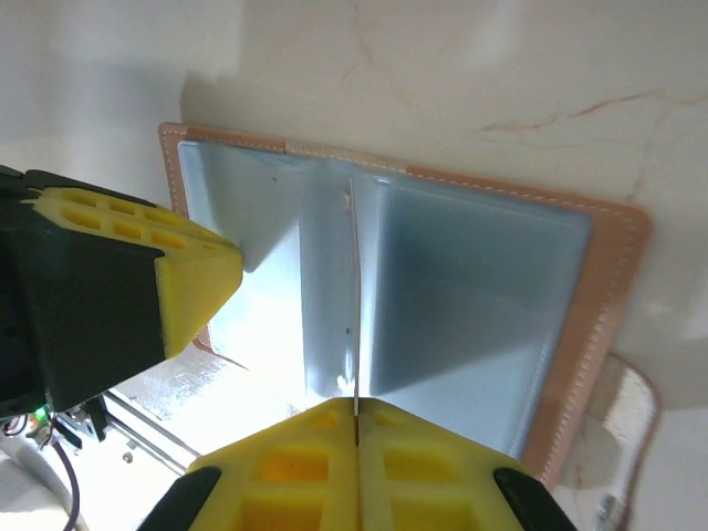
> What is the depth value of the surface at x=332, y=239? Roughly is fine.
Roughly 6 inches
> What is the depth value of the surface at x=18, y=361? Roughly is fine.
Roughly 5 inches
> What is the depth value of the surface at x=217, y=384? Roughly is fine.
Roughly 9 inches
> What is the depth value of the surface at x=642, y=52? Roughly is fine.
Roughly 3 inches
> What is the depth value of the surface at x=345, y=455? Roughly is fine.
Roughly 3 inches
